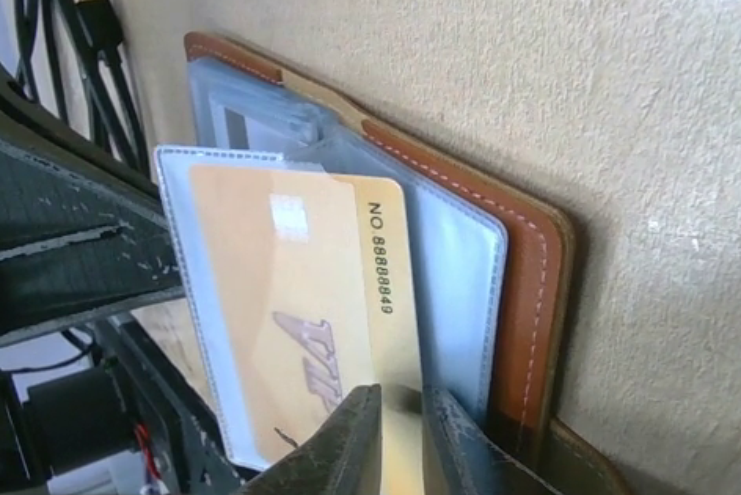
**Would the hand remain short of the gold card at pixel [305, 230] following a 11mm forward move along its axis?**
yes

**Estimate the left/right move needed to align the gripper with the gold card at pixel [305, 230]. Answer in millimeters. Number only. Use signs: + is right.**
-20

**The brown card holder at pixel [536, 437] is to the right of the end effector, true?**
yes

